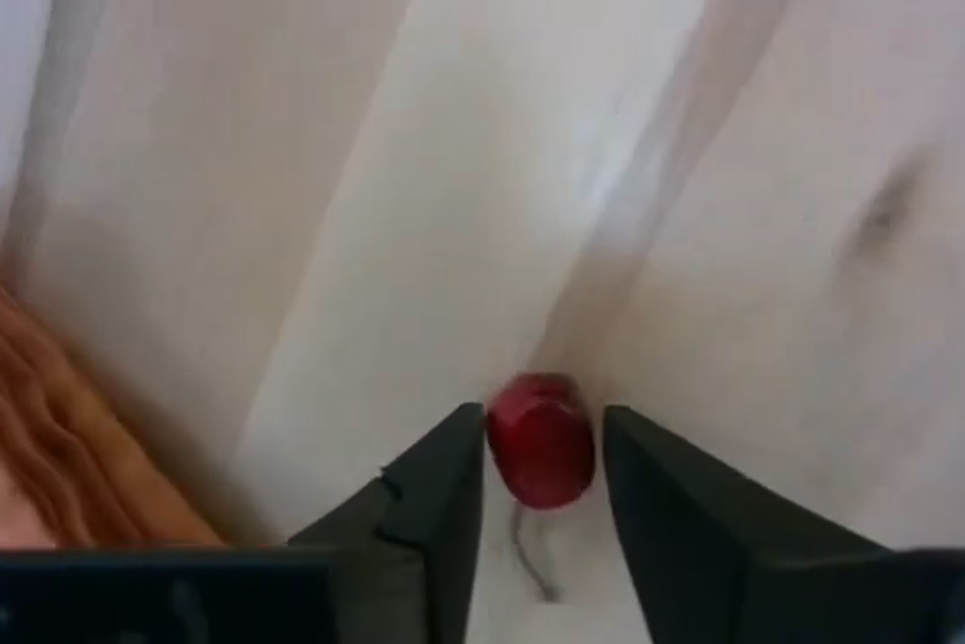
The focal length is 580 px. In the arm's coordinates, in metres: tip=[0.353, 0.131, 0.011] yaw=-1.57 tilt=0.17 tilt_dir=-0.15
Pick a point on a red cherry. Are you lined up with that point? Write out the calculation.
Red cherry: pixel (542, 440)
Going straight down, the gripper lands at: (546, 428)
Offset right in the picture ~ -0.001 m
Offset up in the picture ~ 0.001 m
Picture right, in the arm's axes = (cos(yaw), sin(yaw)) = (cos(-1.57), sin(-1.57)) = (0.001, -1.000)
Picture up, in the arm's axes = (-sin(yaw), cos(yaw)) = (1.000, 0.001)
Move = offset right * picture right + offset up * picture up = -0.001 * (0.001, -1.000) + 0.001 * (1.000, 0.001) = (0.001, 0.001) m
Goal = tip + move = (0.353, 0.131) + (0.001, 0.001) = (0.354, 0.132) m
Distance to move = sqrt(0.001**2 + 0.001**2) = 0.001 m
Lined up (within 0.02 m)? 0.001 < 0.02, so yes
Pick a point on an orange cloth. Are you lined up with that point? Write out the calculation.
Orange cloth: pixel (108, 503)
Going straight down, the gripper lands at: (546, 428)
Offset right in the picture ~ -0.078 m
Offset up in the picture ~ -0.010 m
Picture right, in the arm's axes = (cos(yaw), sin(yaw)) = (cos(-1.57), sin(-1.57)) = (0.001, -1.000)
Picture up, in the arm's axes = (-sin(yaw), cos(yaw)) = (1.000, 0.001)
Move = offset right * picture right + offset up * picture up = -0.078 * (0.001, -1.000) + (-0.010) * (1.000, 0.001) = (-0.010, 0.078) m
Goal = tip + move = (0.353, 0.131) + (-0.010, 0.078) = (0.343, 0.209) m
Distance to move = sqrt((-0.010)**2 + 0.078**2) = 0.079 m
Lined up (within 0.02 m)? 0.079 >= 0.02, so no
